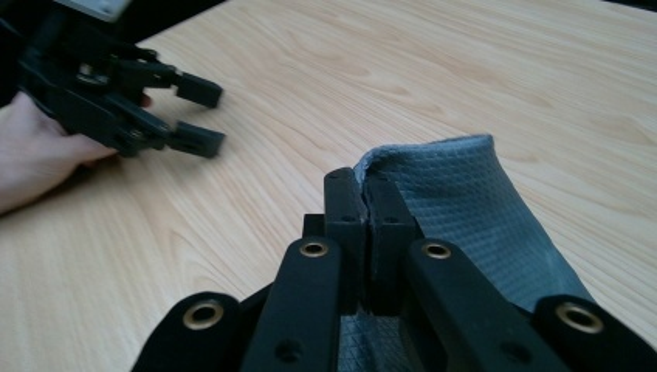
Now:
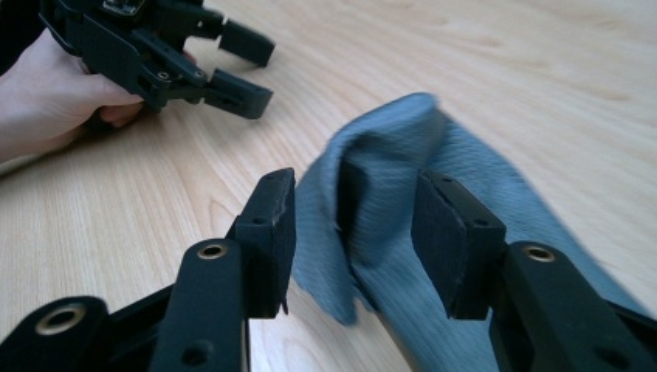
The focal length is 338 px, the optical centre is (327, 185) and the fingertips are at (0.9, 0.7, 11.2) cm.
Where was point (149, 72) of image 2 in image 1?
[124, 131]
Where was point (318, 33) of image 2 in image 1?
[263, 81]
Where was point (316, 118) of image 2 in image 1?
[261, 158]
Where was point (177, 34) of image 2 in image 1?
[136, 88]
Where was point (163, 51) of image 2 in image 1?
[132, 111]
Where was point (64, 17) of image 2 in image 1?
[45, 89]
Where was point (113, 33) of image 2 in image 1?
[91, 101]
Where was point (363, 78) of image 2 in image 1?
[300, 122]
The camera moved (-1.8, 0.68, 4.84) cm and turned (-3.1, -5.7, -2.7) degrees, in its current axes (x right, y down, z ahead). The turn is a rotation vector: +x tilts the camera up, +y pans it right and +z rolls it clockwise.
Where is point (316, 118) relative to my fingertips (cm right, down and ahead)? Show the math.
In image 1: (261, 158)
Lens distortion: small
Corrected for the turn = (261, 158) rotated by (3.1, 5.7, 2.7) degrees = (297, 138)
Disparity in y = 138 - 118 = 20 px
Pixels from centre = 138 - 185 = -47 px
Depth = (focal length * move down - pixels from centre * move ahead) / disparity = (338 * 0.68 - (-47) * 4.84) / 20 = (229.84 - (-227.48)) / 20 = 457.32 / 20 = 22.9 cm
Right of the camera = (x - centre x) * depth / focal length = (316 - 327) * 22.9 / 338 = -0.7 cm
Down from the camera = (y - centre y) * depth / focal length = (118 - 185) * 22.9 / 338 = -4.5 cm
From the fingertips = (right, down, depth) - fingertips = (-0.7, -4.5, 22.9) - (0.9, 0.7, 11.2) = (-1.6, -5.2, 11.7) cm
Would closing now pinch that exact spot? no
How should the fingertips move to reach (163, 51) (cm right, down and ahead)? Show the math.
In image 1: (132, 111)
Lens distortion: small
Corrected for the turn = (132, 111) rotated by (3.1, 5.7, 2.7) degrees = (176, 88)
Disparity in y = 88 - 51 = 37 px
Pixels from centre = 88 - 185 = -97 px
Depth = (focal length * move down - pixels from centre * move ahead) / disparity = (338 * 0.68 - (-97) * 4.84) / 37 = (229.84 - (-469.48)) / 37 = 699.32 / 37 = 18.9 cm
Right of the camera ≈ -9.3 cm
Down from the camera ≈ -7.6 cm
From the fingertips = (right, down, depth) - fingertips = (-9.3, -7.6, 18.9) - (0.9, 0.7, 11.2) = (-10.2, -8.3, 7.7) cm
Would closing now pinch that exact spot? no
